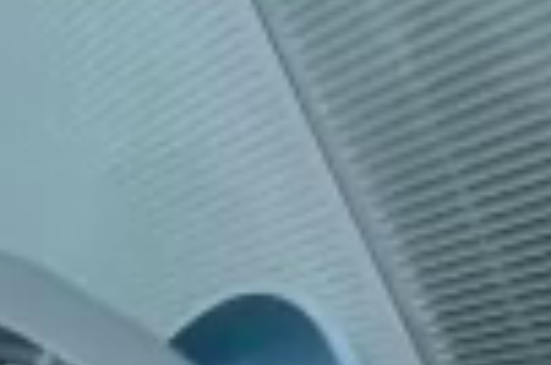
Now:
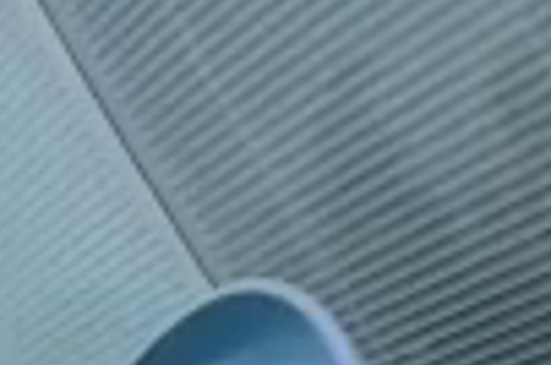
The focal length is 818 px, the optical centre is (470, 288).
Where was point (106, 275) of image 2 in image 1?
[217, 130]
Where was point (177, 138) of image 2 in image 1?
[304, 2]
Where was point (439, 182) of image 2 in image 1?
out of view
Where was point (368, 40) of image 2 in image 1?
out of view
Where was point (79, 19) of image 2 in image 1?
out of view
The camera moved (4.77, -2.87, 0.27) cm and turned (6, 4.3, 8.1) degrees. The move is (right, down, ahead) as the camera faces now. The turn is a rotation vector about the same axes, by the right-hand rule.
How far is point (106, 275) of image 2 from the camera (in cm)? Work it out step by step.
In image 1: (217, 130)
Lens distortion: too large to triangulate
Depth ≈ 116.2 cm
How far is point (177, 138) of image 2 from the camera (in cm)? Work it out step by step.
In image 1: (304, 2)
Lens distortion: too large to triangulate
Depth ≈ 103.4 cm
